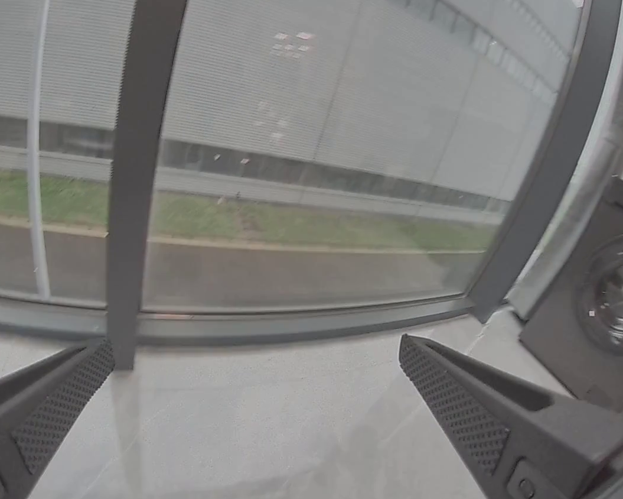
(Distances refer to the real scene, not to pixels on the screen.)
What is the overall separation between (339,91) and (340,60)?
0.222ft

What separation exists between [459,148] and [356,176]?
36.8cm

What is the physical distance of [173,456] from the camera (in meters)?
0.565

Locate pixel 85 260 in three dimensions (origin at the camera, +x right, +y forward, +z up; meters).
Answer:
(-0.537, 0.620, -0.047)

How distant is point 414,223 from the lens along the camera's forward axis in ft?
3.200

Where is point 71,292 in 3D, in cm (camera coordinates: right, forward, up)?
(-60.7, 65.2, -13.8)

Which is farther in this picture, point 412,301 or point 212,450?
point 412,301

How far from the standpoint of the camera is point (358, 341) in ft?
3.477

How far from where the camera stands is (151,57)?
1.042 feet

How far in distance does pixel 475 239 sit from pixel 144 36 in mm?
1284

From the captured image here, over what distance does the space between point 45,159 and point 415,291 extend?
1.259 m

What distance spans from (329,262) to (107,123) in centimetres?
68.2

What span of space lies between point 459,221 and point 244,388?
2.904ft

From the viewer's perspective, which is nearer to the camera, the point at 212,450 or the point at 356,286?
the point at 212,450

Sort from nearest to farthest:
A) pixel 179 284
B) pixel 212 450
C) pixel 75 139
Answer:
pixel 75 139, pixel 212 450, pixel 179 284

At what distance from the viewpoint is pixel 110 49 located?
15.56 inches

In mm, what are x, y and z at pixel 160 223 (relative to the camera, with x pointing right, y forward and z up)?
(-332, 625, 50)

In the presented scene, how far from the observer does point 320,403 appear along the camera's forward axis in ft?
2.690

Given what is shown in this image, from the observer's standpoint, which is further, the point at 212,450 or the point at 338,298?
the point at 338,298

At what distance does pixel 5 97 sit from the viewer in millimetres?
349

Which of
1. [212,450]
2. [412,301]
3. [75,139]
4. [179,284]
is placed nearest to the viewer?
[75,139]

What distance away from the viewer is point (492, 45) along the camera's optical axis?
70.0cm

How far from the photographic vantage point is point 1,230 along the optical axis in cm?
48.7
